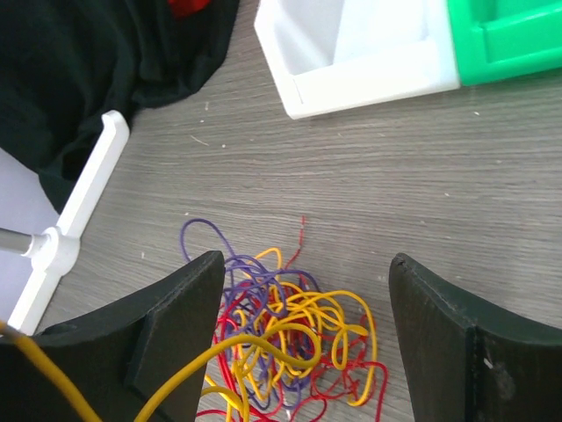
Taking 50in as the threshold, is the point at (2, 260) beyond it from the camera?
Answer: No
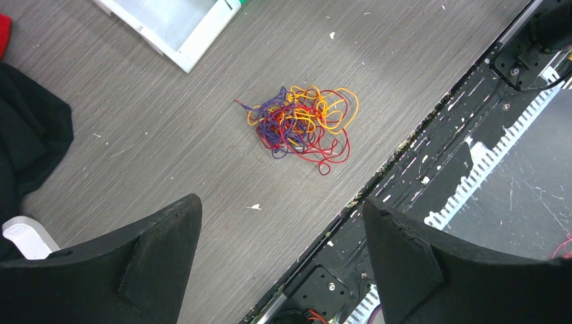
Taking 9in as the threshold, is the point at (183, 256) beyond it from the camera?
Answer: No
